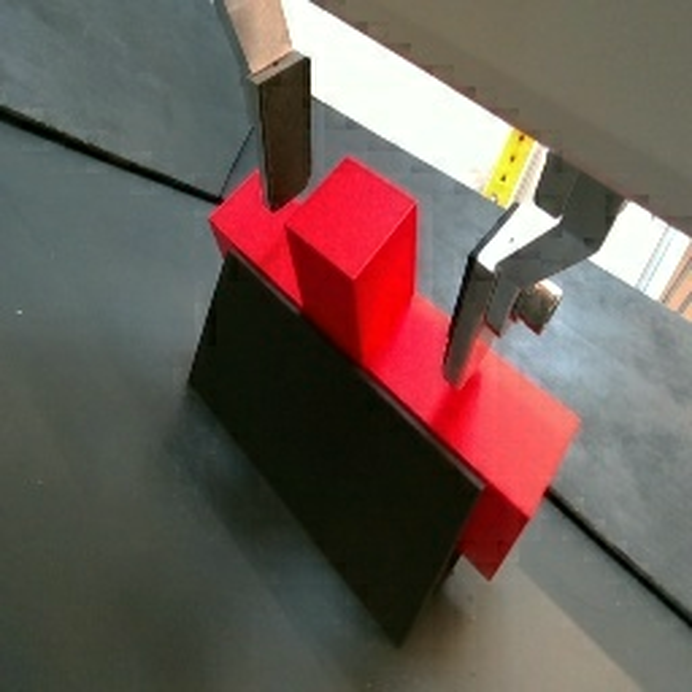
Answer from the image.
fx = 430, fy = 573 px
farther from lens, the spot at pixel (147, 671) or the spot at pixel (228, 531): The spot at pixel (228, 531)
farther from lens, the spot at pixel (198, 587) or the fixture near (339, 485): The fixture near (339, 485)
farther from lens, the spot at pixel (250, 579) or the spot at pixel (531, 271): The spot at pixel (250, 579)
